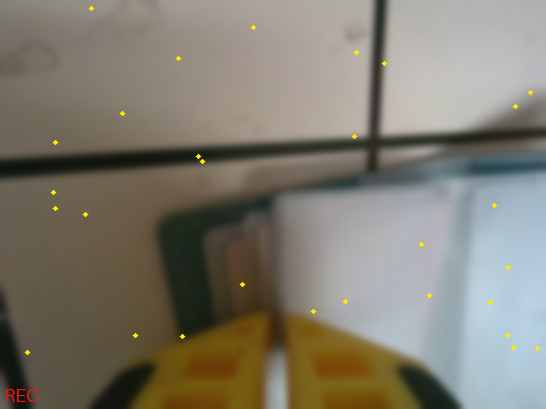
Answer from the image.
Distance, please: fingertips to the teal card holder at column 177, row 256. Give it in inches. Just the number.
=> 1.3
